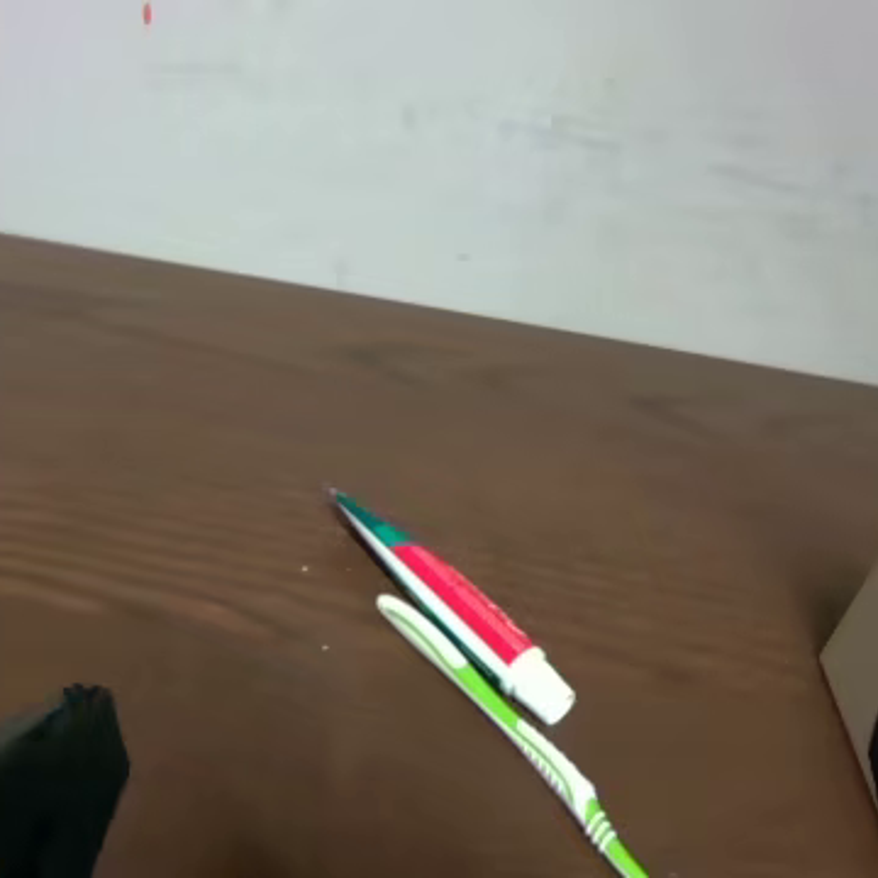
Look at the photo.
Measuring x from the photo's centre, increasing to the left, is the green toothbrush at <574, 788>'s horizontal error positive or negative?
negative
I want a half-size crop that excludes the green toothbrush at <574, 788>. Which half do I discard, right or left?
right
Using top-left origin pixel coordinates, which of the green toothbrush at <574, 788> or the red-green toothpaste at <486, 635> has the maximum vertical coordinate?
the green toothbrush
